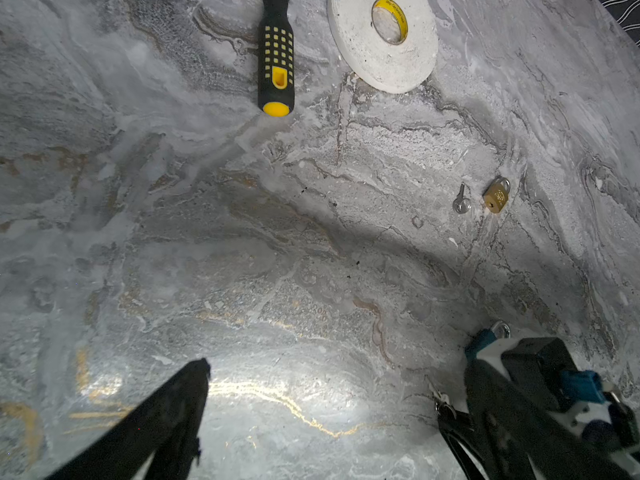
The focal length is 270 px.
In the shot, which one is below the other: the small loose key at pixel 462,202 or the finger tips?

the finger tips

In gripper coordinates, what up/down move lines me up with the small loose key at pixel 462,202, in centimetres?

down: 2.1 cm

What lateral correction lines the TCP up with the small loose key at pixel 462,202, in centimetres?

right: 13.5 cm

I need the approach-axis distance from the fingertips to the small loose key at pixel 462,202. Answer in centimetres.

20.4 cm

